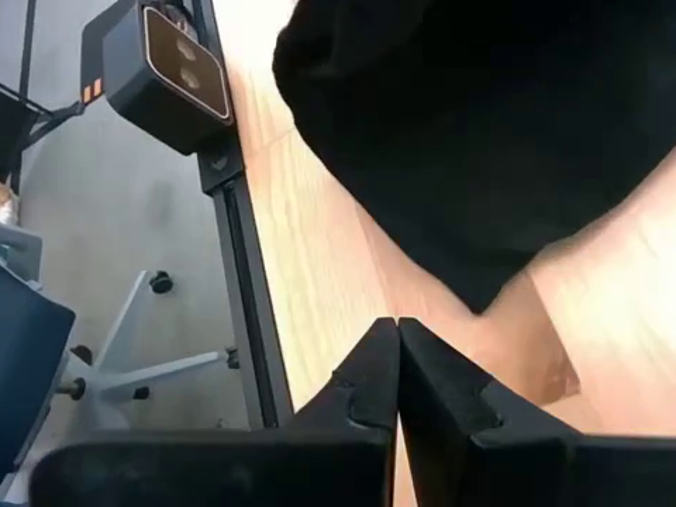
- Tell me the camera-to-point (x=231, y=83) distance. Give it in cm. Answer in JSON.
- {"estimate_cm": 24}
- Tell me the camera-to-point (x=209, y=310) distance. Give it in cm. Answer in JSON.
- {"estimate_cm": 120}
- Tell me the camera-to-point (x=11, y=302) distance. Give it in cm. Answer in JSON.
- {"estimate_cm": 77}
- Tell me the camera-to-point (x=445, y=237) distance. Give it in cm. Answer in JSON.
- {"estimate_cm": 15}
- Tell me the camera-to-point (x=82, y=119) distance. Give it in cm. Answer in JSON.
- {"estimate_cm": 179}
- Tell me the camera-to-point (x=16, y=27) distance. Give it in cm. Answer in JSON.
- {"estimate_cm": 238}
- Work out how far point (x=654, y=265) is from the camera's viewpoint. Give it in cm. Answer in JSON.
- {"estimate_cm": 13}
